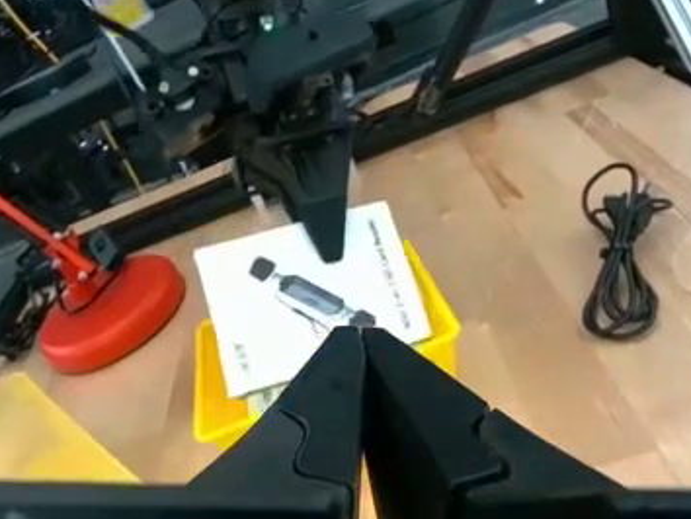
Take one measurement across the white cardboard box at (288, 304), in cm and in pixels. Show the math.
Actual size ≈ 11.3 cm
Edges: (215, 324), (410, 273)
Size in pixels = √((410 − 215)² + (324 − 273)²) = 202 px
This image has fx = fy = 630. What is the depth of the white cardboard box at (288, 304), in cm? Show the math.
Distance = focal length × actual size / size in pixels = 630 × 11.3 / 202 = 35.2 cm
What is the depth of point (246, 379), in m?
0.34
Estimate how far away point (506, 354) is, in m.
0.37
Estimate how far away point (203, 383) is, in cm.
38.6
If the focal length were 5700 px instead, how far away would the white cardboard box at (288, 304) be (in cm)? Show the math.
Distance = focal length × actual size / size in pixels = 5700 × 11.3 / 202 = 318.9 cm
